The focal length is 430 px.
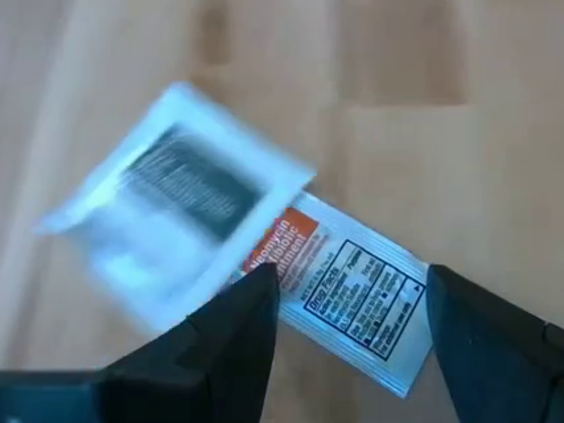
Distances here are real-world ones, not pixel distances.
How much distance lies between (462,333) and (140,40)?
0.122m

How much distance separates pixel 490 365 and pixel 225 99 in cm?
9.7

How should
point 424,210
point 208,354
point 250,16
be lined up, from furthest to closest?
1. point 250,16
2. point 424,210
3. point 208,354

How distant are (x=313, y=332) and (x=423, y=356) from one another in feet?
0.089

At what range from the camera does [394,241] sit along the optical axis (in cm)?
10.9

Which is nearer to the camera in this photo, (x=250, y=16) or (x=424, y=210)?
(x=424, y=210)

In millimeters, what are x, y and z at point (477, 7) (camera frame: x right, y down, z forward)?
(60, -62, 125)

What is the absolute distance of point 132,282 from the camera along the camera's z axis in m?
0.113

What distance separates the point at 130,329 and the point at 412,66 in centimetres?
10.5

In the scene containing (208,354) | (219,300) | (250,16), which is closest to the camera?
(208,354)

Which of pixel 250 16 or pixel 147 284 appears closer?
pixel 147 284

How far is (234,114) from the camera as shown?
12.5cm

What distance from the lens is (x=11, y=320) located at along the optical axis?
11.4 cm

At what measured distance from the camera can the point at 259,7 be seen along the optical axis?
0.133 m

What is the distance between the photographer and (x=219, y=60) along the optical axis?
13.2 cm

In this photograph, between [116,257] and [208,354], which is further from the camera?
[116,257]

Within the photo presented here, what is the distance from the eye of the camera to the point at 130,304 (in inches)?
4.40

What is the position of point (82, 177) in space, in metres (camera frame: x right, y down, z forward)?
(-0.055, -0.009, 0.124)

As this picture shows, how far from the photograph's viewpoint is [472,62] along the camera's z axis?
0.120 meters

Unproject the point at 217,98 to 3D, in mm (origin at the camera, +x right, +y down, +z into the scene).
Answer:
(-19, -33, 128)

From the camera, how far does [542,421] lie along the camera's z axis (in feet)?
0.193

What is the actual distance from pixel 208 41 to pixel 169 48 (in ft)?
0.038

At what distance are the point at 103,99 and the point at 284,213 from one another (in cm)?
6.5
